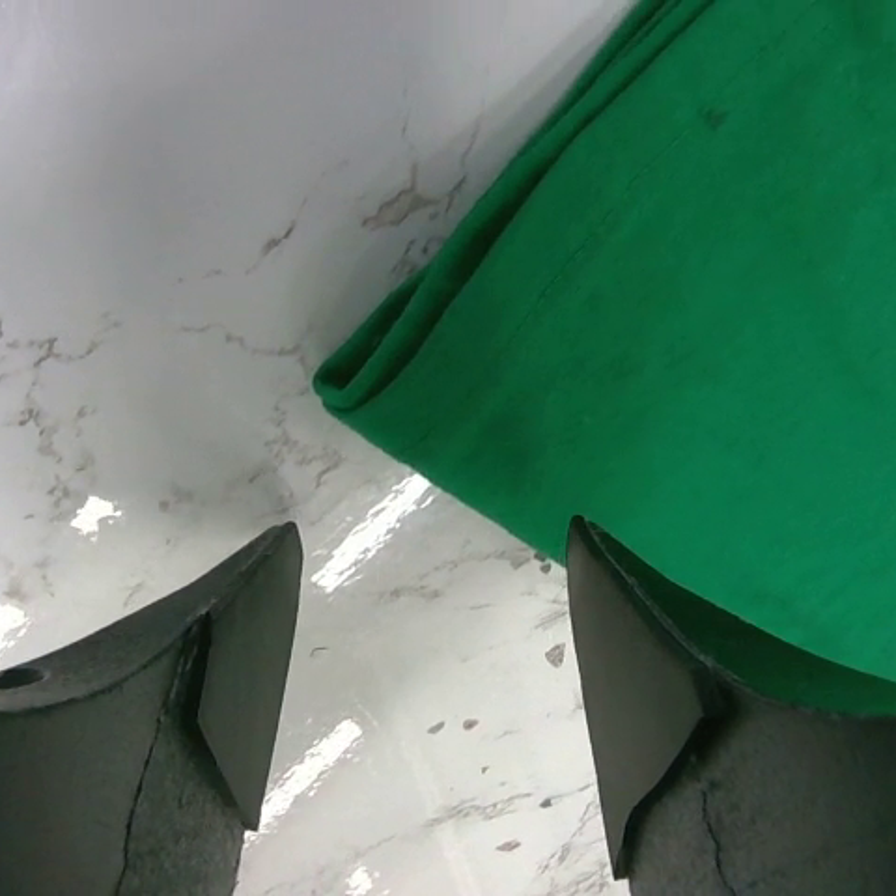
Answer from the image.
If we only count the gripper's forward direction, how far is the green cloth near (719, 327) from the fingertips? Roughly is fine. 0.05 m forward.
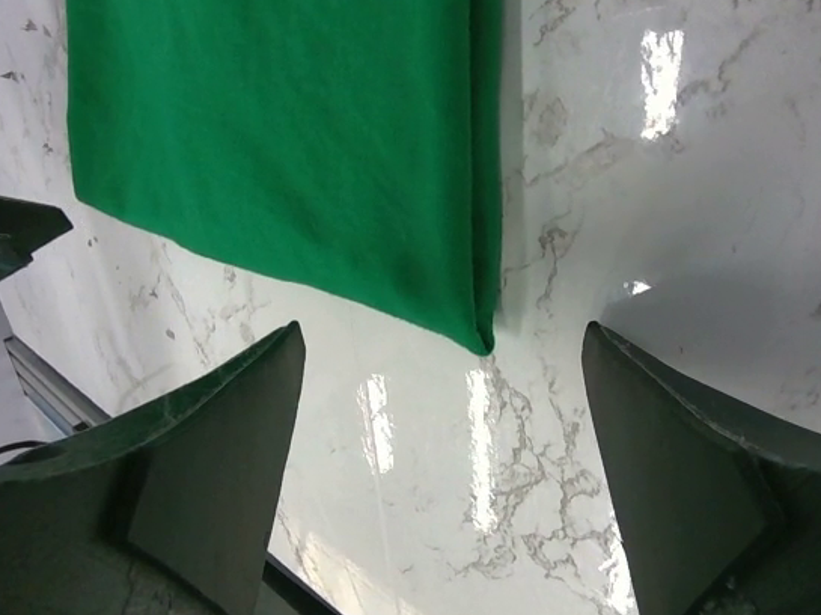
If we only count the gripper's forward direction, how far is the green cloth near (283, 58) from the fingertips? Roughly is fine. 0.07 m forward.
